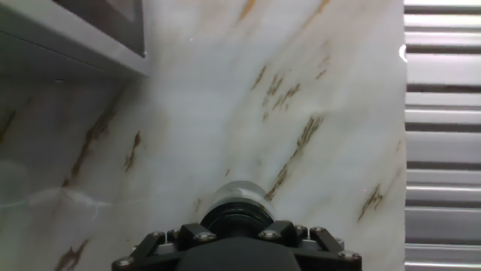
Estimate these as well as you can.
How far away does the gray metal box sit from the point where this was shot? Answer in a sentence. Looking through the camera, the gray metal box is about 188 millimetres away.
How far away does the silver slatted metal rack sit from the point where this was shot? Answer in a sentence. The range from the camera to the silver slatted metal rack is 348 millimetres.
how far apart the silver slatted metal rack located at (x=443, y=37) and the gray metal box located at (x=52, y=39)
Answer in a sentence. A string stretched from the silver slatted metal rack located at (x=443, y=37) to the gray metal box located at (x=52, y=39) would measure 352 millimetres.
